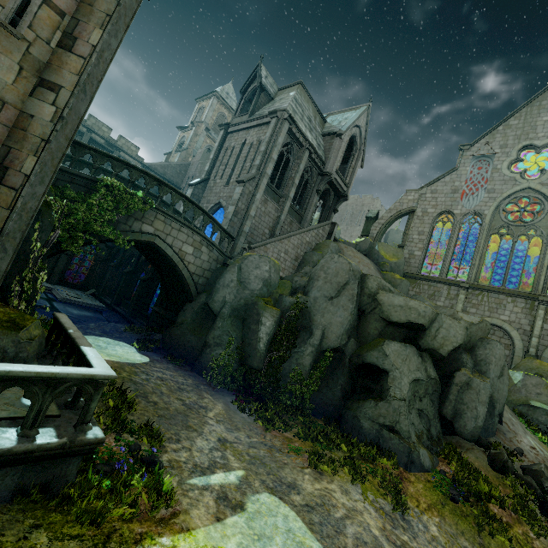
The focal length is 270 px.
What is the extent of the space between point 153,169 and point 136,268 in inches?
629

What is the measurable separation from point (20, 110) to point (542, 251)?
31.2 m

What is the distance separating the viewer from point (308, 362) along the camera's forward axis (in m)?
13.2

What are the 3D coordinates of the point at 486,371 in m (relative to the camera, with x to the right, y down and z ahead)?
(10.00, 4.57, 12.88)

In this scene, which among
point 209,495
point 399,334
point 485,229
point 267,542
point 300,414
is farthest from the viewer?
point 485,229

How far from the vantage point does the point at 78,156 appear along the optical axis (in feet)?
33.5

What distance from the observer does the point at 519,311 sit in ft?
69.1

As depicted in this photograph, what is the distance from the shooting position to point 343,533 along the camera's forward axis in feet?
20.4

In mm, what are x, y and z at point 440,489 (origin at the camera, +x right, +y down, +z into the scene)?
(5480, 7086, 9016)

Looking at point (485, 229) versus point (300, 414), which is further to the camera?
point (485, 229)

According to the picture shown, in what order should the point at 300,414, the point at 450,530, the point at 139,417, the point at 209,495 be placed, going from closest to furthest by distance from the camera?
the point at 209,495 < the point at 139,417 < the point at 450,530 < the point at 300,414

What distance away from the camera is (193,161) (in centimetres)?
3566

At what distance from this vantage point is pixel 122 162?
37.0ft

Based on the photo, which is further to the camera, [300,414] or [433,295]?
[433,295]

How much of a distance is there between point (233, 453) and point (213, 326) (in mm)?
6595

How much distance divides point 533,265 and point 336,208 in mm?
39805

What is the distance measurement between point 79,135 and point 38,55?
25998 millimetres

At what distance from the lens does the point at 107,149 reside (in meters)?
28.9

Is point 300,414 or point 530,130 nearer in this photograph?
point 300,414

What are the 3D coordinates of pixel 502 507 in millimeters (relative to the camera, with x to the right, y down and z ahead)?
(7144, 7305, 8578)

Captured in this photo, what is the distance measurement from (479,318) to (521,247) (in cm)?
3957

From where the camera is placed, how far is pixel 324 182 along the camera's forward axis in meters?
25.8

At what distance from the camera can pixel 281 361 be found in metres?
13.2
